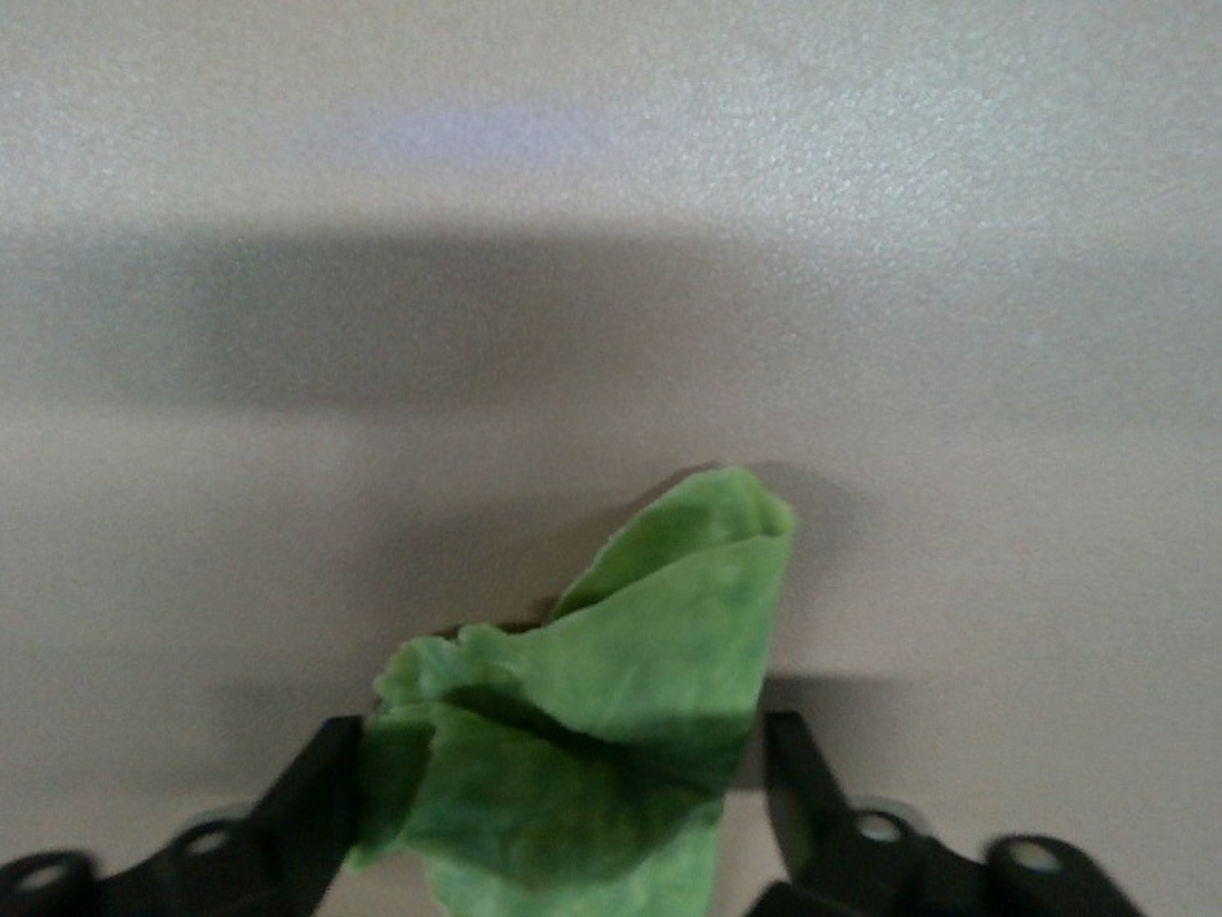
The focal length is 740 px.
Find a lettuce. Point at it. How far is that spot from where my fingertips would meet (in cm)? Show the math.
Where the fingertips would meet: pixel (566, 730), depth ≈ 16.4 cm
Lettuce: pixel (554, 763), depth ≈ 12.8 cm
Forward = object depth - fingertip depth = 12.8 - 16.4 = -3.6 cm
Right of the fingertips ≈ 0.0 cm
Down from the fingertips ≈ -0.7 cm
Straight-line distance = √(forward² + right² + down²) = √((-3.6)² + 0.0² + (-0.7)²) = 3.7 cm
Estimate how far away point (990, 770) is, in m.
0.153
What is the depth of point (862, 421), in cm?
13.2
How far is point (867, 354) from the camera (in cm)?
12.9
